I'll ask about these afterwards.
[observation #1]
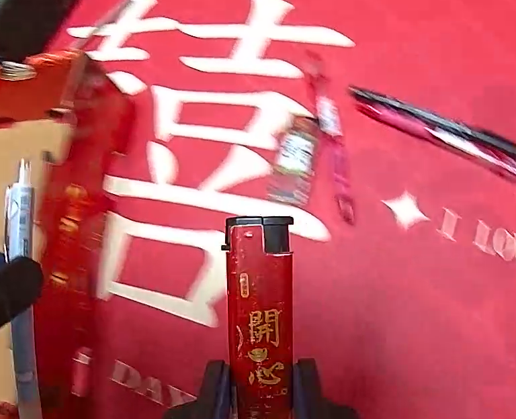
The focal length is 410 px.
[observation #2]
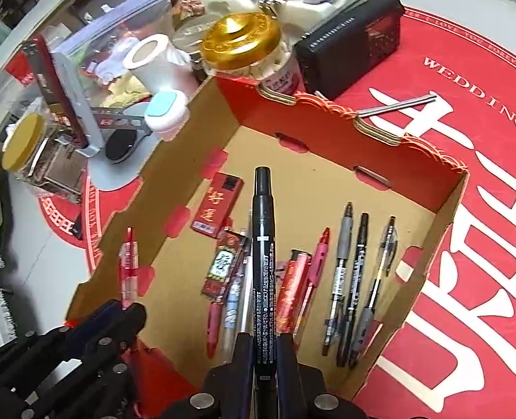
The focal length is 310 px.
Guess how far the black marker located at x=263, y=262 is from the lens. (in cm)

Around 12.3 cm.

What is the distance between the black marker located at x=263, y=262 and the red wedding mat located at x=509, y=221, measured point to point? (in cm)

Around 27.9 cm.

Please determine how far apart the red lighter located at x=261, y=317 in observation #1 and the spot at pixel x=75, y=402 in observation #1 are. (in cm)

Around 24.1 cm.

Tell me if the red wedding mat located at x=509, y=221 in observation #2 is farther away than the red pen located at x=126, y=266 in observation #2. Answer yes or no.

Yes.

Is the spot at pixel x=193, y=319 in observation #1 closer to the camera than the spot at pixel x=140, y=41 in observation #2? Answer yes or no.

Yes.

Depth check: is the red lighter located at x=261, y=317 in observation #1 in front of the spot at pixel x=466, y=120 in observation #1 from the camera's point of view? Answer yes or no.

Yes.

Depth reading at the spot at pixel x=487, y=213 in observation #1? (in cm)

Around 26.2 cm.

